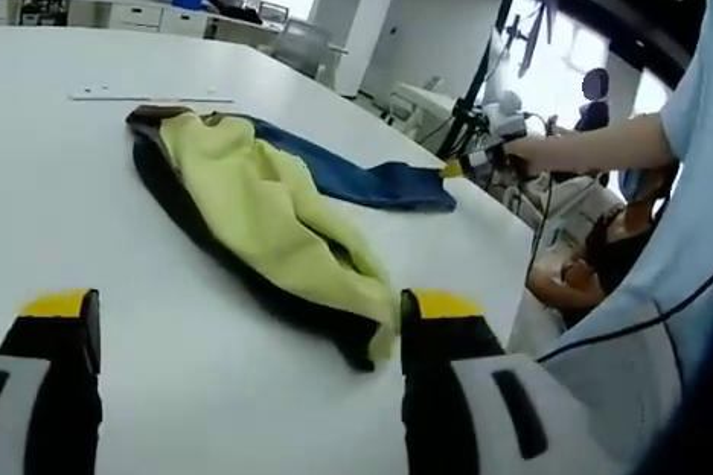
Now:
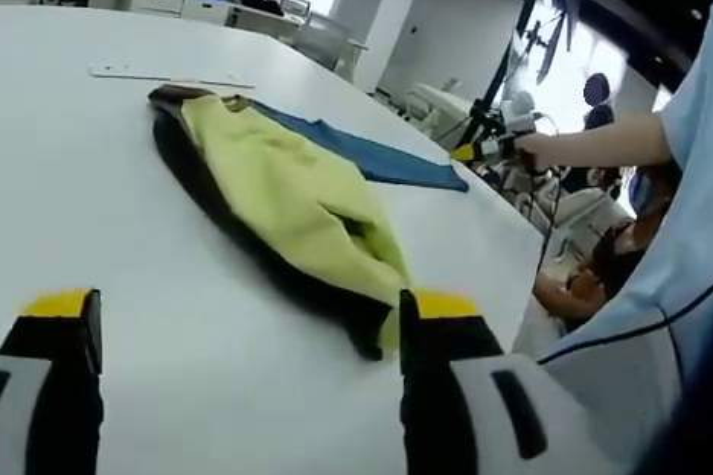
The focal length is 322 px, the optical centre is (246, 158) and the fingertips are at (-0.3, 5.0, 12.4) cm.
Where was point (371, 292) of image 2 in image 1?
[357, 309]
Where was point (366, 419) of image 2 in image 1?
[360, 430]
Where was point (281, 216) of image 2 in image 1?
[262, 236]
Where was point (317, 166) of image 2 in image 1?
[297, 181]
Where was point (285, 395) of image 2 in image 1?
[278, 411]
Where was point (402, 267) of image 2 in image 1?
[387, 281]
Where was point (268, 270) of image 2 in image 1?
[254, 291]
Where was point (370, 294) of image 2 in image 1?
[357, 311]
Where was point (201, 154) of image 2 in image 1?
[179, 176]
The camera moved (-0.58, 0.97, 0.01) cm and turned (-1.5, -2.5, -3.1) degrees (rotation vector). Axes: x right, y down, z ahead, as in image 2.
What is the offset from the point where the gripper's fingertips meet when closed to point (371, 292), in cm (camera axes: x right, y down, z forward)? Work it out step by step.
Same point in image 1: (357, 309)
Lens distortion: too large to triangulate
Depth ~ 18.1 cm
Right of the camera ~ 7.9 cm
Down from the camera ~ 8.6 cm
From the fingertips = (right, down, depth) - fingertips = (7.9, 8.6, 18.1) - (-0.3, 5.0, 12.4) = (8.2, 3.6, 5.7) cm
Between the fingers? no
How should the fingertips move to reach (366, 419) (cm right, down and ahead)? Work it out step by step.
Same point in image 1: (360, 430)
Lens distortion: too large to triangulate
Depth ~ 13.5 cm
Right of the camera ~ 7.2 cm
Down from the camera ~ 15.7 cm
From the fingertips = (right, down, depth) - fingertips = (7.2, 15.7, 13.5) - (-0.3, 5.0, 12.4) = (7.5, 10.7, 1.1) cm
Between the fingers? no
